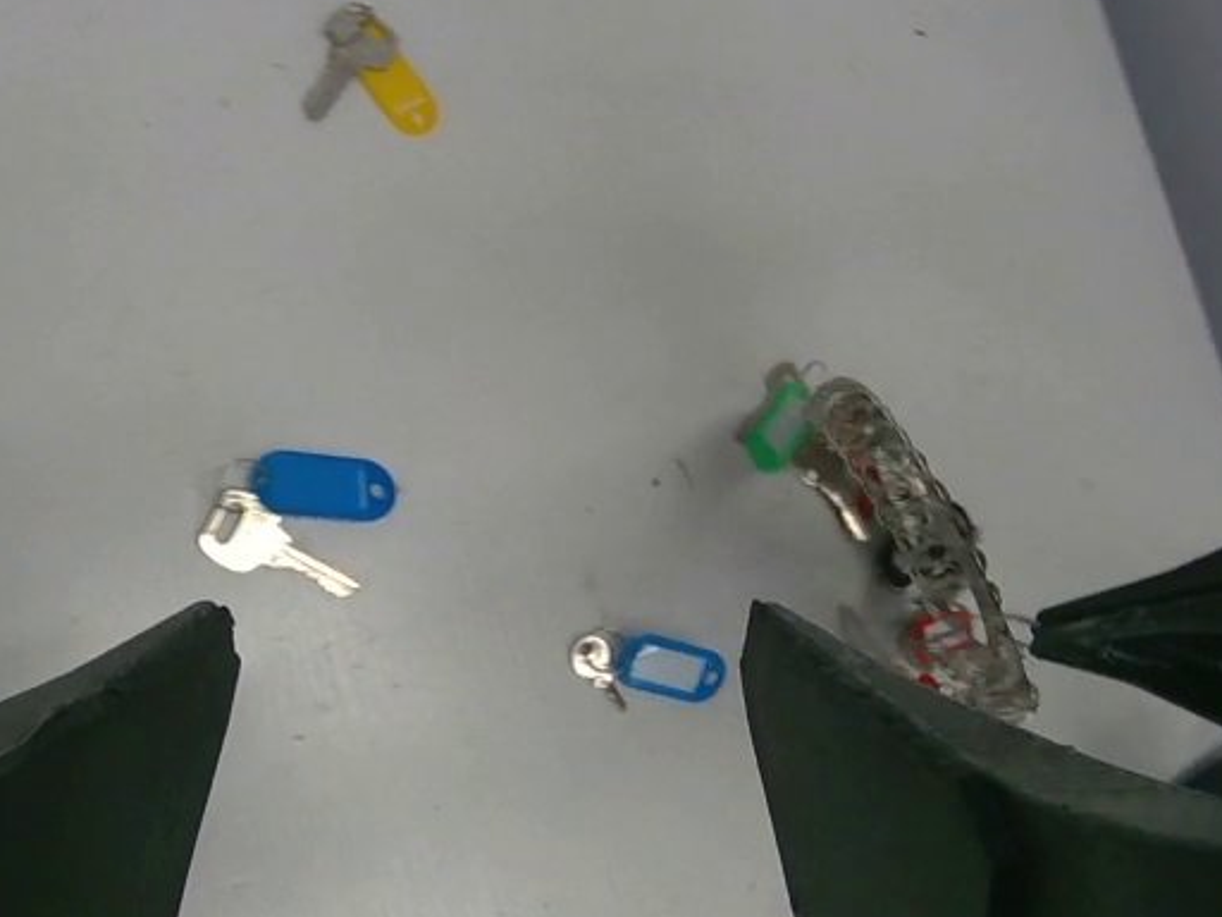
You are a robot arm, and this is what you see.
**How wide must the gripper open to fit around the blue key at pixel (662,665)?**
2.2 cm

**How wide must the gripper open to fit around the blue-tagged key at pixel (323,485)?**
2.1 cm

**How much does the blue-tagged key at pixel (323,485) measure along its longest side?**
4.7 cm

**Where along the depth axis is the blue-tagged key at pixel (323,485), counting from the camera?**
30.4 cm

